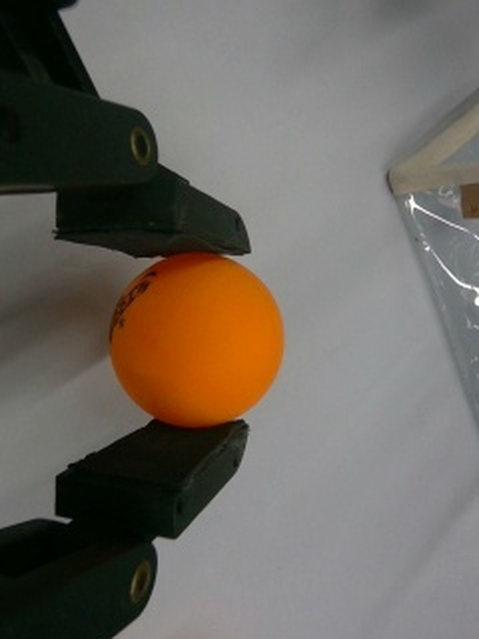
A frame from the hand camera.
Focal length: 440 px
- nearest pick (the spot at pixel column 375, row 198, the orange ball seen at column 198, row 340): the orange ball seen at column 198, row 340
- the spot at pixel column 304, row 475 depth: 18.0 centimeters
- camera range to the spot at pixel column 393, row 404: 20.4 centimeters
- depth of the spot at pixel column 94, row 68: 12.2 centimeters
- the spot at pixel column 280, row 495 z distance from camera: 17.4 centimeters
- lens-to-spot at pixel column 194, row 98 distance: 13.8 centimeters
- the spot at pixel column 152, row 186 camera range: 6.4 centimeters
